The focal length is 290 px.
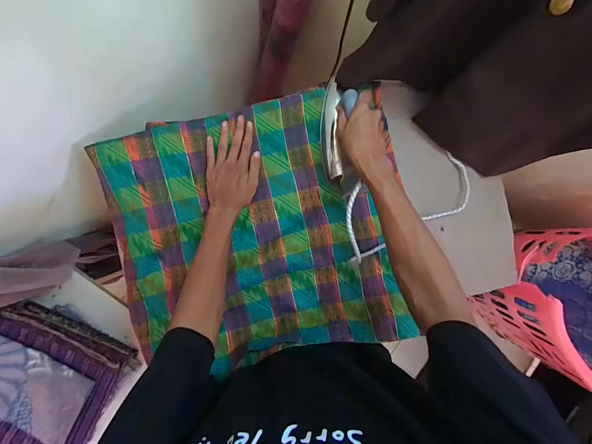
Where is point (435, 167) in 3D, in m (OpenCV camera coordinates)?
(0.293, -0.115, 0.610)

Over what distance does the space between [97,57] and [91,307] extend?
53.3 centimetres

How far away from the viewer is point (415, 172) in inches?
24.65

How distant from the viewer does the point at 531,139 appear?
50.6cm

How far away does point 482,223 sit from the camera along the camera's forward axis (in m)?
0.628

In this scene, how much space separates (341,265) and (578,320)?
2.290ft

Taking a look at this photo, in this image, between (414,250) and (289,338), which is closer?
(414,250)

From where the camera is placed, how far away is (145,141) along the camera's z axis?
0.524 meters

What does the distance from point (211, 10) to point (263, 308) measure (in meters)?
0.626

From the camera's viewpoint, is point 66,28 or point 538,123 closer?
point 66,28

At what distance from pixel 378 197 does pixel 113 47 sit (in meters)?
0.523

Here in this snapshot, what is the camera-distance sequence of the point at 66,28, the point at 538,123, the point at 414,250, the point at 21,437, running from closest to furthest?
the point at 414,250 → the point at 66,28 → the point at 538,123 → the point at 21,437

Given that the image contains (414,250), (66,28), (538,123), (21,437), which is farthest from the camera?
(21,437)

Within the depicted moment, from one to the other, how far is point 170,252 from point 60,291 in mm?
337

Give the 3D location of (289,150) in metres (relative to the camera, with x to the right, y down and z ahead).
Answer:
(-0.013, -0.144, 0.579)

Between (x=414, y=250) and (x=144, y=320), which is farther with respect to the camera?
(x=144, y=320)

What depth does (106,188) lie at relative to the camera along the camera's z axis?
519 mm

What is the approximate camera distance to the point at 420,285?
376mm

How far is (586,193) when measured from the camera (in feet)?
2.387

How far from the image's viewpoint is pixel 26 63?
41.4 centimetres

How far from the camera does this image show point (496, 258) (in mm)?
621

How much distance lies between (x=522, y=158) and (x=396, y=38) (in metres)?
0.331

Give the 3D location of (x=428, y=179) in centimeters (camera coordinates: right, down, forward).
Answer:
(28.3, -9.0, 61.9)
